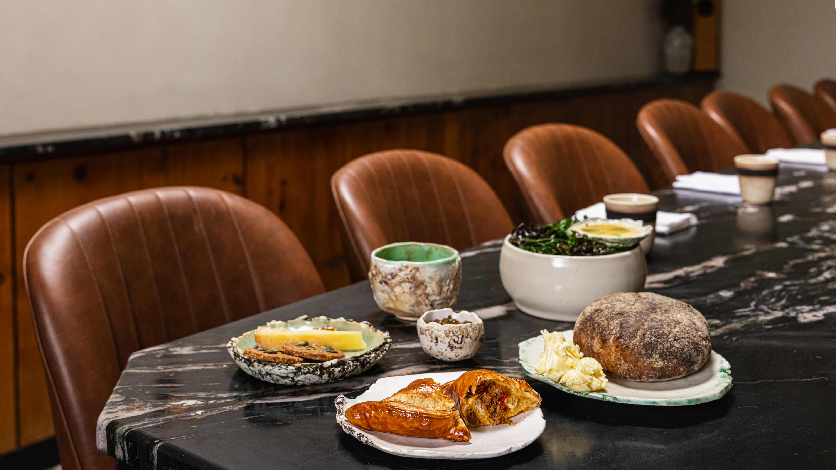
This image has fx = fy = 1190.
How far back from the lens is the glazed sausage roll seen at <412, 414>? [metres]
about 1.21 m
From the camera's point of view, how much farther is the stacked white napkin seen at <661, 218> than the round sourdough loaf seen at <644, 335>? [metres]
about 0.85 m
Find the distance between the white ceramic plate seen at <644, 391> and the camera. [metres]
about 1.33 m
Which would the camera see as farther away: the spot at pixel <440, 342> or the spot at pixel <73, 149>?
the spot at pixel <73, 149>
Which is more close to camera, the spot at pixel <246, 271> or the wedge of cheese seen at <309, 336>?
the wedge of cheese seen at <309, 336>
So how far is the glazed sausage roll seen at <412, 414> from the wedge of cheese seen at <309, 336>? [metres]
about 0.25 m
